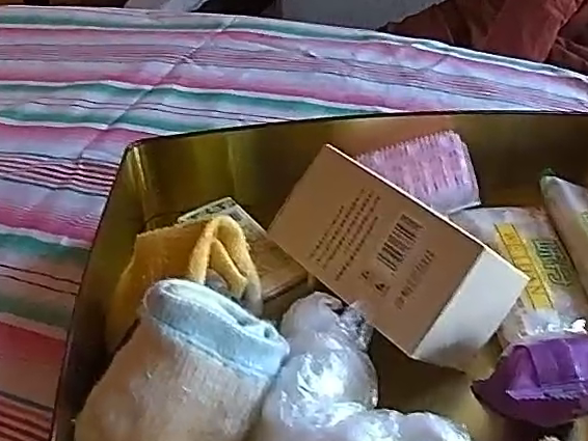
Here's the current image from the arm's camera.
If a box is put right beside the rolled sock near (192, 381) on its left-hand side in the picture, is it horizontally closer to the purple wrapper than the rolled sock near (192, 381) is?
no

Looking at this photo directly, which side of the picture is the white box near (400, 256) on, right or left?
right

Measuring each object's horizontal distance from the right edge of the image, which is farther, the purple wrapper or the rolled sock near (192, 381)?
the rolled sock

